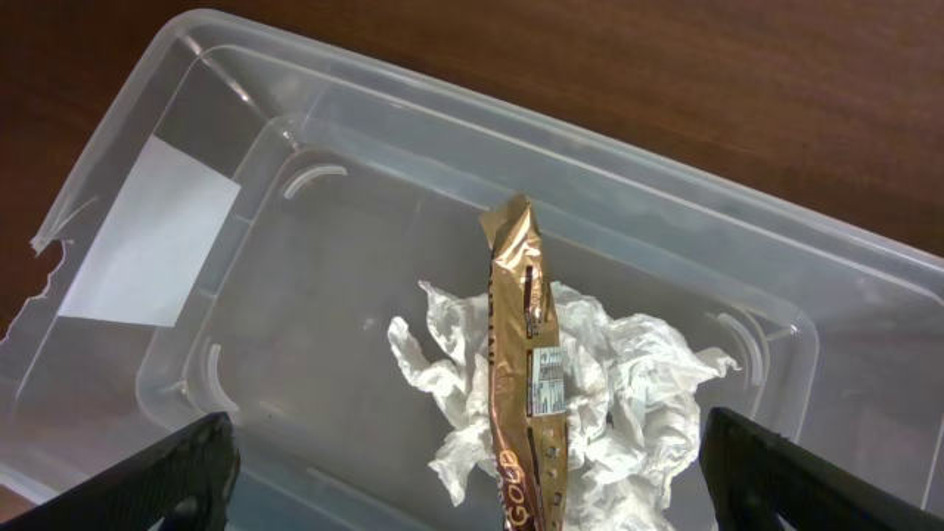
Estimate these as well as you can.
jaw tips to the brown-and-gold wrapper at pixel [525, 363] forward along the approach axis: 10 centimetres
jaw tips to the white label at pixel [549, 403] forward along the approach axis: 9 centimetres
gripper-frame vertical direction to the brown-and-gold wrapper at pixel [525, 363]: down
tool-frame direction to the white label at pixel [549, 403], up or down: down
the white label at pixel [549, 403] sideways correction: right: 3 centimetres
